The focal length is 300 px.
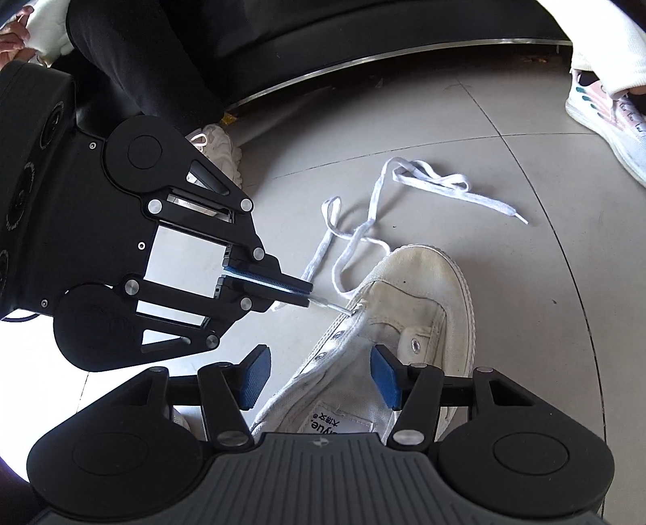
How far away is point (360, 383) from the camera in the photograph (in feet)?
0.531

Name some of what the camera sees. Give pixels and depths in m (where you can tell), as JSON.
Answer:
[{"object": "chrome strip", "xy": [363, 61], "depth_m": 0.402}, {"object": "white lace", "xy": [424, 178]}, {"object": "white canvas shoe", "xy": [436, 283], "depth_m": 0.212}]

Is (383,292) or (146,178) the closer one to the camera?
(146,178)

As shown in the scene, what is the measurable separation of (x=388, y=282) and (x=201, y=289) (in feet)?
0.776

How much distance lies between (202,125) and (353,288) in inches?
15.52

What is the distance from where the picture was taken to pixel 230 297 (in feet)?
0.546

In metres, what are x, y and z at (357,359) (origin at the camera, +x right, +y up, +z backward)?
(0.019, -0.046, -0.169)

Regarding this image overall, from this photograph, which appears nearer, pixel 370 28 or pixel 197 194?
pixel 197 194

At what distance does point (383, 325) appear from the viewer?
201 mm

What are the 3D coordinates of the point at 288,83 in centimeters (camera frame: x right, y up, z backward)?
(-6.5, 34.7, -44.5)

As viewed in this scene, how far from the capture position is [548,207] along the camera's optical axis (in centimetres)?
24.5

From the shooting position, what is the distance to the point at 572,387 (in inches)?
6.10

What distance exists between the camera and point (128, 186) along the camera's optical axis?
115mm

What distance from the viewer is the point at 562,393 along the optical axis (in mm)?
157

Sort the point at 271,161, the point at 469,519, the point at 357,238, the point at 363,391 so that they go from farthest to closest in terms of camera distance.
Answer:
the point at 271,161 > the point at 357,238 > the point at 363,391 > the point at 469,519

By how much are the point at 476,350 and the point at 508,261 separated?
0.090 m

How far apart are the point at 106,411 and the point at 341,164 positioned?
15.93 inches

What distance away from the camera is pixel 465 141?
34.6 centimetres
